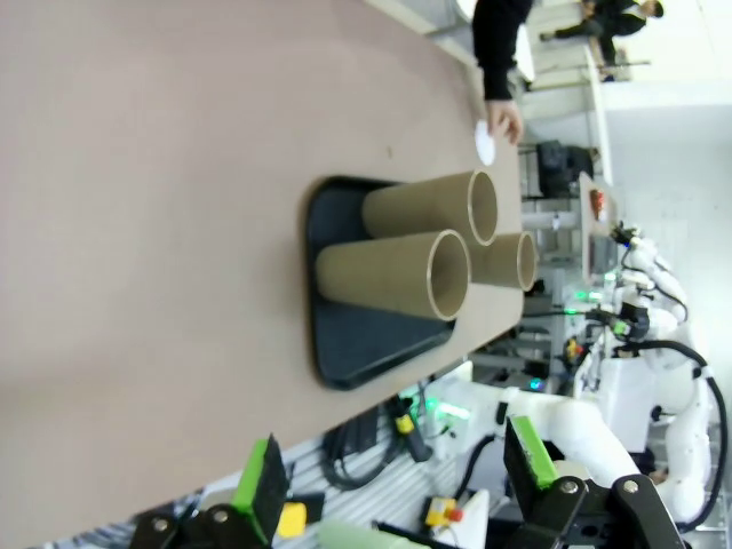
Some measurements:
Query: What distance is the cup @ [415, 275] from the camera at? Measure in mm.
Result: 370 mm.
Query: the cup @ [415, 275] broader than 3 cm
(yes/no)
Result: Yes.
